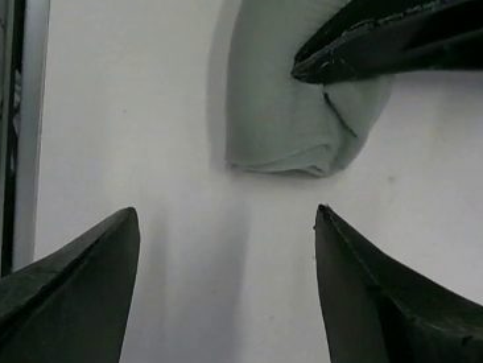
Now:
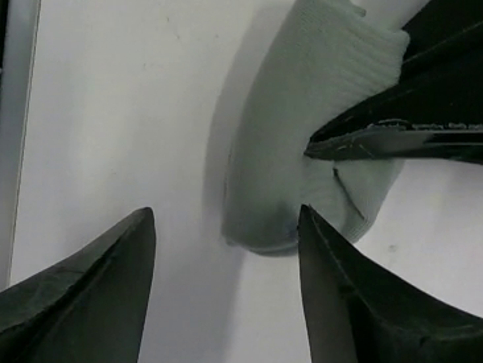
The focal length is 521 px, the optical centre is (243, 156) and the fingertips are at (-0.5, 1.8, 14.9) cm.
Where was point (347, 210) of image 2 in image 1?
[341, 132]
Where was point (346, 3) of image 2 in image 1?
out of view
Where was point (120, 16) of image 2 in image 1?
out of view
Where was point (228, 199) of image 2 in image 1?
[228, 128]
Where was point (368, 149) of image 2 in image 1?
[351, 65]
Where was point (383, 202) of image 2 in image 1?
[375, 122]
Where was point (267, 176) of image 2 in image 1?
[259, 100]
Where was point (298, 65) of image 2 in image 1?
out of view
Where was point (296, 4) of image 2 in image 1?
out of view
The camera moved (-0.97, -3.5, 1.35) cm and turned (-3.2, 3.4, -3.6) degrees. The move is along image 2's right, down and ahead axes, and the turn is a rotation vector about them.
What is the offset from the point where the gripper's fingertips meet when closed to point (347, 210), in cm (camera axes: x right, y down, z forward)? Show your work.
In image 1: (341, 132)
Lens distortion: small
With the camera's turn undone = (341, 132) rotated by (3.2, -3.4, 3.6) degrees = (312, 108)
Disparity in y = 108 - 210 = -102 px
Pixels from centre = 108 - 156 = -48 px
Depth = (focal length · move down - pixels from centre · move ahead) / disparity = (521 · (-3.5) - (-48) · 1.35) / (-102) = (-1823.5 - (-64.8)) / (-102) = -1758.7 / (-102) = 17.2 cm
Right of the camera = (x - centre x) · depth / focal length = (347 - 243) · 17.2 / 521 = 3.4 cm
Down from the camera = (y - centre y) · depth / focal length = (210 - 156) · 17.2 / 521 = 1.8 cm
Offset = (right, down, depth) - fingertips = (3.4, 1.8, 17.2) - (-0.5, 1.8, 14.9) = (3.9, 0.0, 2.3) cm
Between the fingers? no
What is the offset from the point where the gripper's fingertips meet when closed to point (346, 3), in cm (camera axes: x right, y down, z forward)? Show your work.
In image 1: out of view, so can't triangulate
Estimated depth ≈ 14.3 cm
Right of the camera = (x - centre x) · depth / focal length = (346 - 243) · 14.3 / 521 = 2.8 cm
Down from the camera = (y - centre y) · depth / focal length = (3 - 156) · 14.3 / 521 = -4.2 cm
Offset = (right, down, depth) - fingertips = (2.8, -4.2, 14.3) - (-0.5, 1.8, 14.9) = (3.3, -6.0, -0.6) cm
Between the fingers? no
